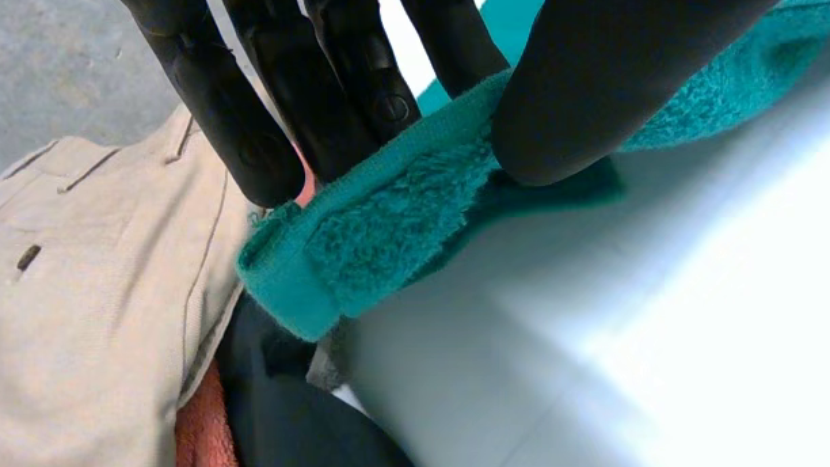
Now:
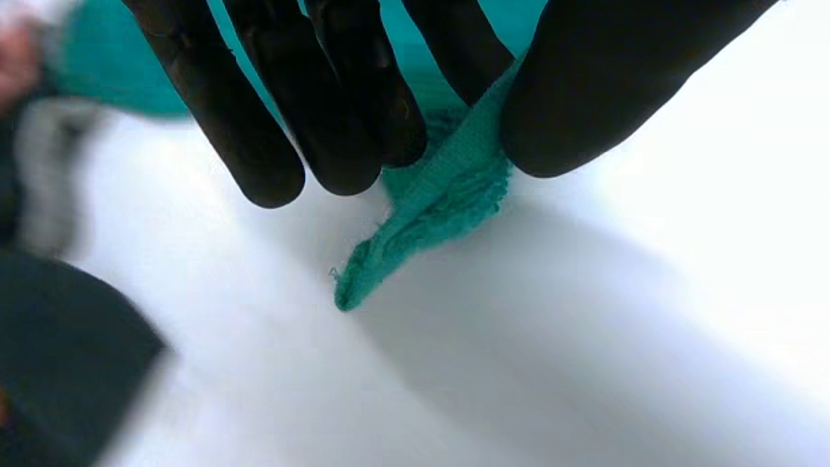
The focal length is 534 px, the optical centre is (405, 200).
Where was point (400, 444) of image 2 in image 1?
out of view
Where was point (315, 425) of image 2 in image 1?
out of view
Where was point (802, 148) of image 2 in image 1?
out of view
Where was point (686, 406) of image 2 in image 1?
out of view
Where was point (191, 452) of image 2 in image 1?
out of view
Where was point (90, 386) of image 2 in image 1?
out of view
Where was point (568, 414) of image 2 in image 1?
out of view
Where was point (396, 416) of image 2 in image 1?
out of view
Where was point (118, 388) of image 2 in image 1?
out of view
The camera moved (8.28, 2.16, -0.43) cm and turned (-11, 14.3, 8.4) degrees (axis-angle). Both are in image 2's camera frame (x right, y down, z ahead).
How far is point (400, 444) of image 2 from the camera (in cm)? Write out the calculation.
In image 1: out of view, so can't triangulate
Depth by eye ~ 18.4 cm
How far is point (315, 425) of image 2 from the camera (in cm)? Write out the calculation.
In image 1: out of view, so can't triangulate
Depth by eye ~ 19.7 cm
